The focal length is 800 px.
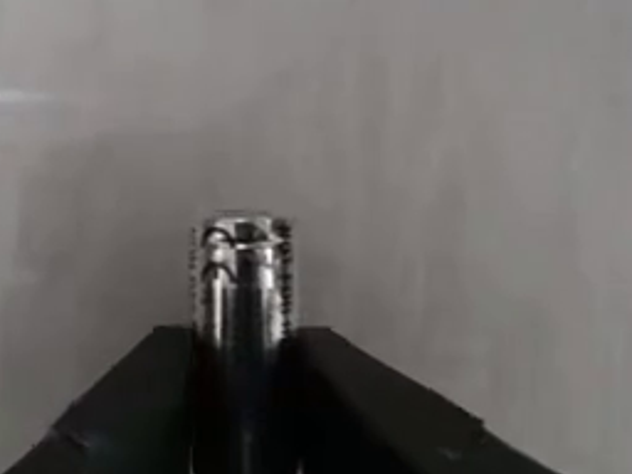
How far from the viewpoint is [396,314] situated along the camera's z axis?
11.5cm

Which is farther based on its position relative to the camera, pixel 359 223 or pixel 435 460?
pixel 359 223

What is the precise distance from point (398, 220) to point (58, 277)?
47 millimetres

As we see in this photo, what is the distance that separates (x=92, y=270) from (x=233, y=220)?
0.085ft

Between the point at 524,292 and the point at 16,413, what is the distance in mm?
72

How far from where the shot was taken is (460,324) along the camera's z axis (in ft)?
0.383

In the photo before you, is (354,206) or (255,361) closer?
(255,361)

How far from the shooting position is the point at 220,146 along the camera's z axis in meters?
0.109

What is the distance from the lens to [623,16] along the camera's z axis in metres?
0.121

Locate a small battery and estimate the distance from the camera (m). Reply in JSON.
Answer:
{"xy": [245, 391], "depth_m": 0.091}

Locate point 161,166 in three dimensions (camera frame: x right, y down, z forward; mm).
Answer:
(-21, -10, 107)

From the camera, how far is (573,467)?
12.1cm

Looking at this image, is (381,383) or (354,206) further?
(354,206)

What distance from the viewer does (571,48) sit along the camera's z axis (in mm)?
120

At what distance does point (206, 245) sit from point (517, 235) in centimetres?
4.8

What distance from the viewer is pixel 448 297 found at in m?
0.116

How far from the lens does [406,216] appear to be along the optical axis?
11.5 cm

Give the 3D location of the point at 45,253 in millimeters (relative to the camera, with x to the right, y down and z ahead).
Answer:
(-36, 2, 104)
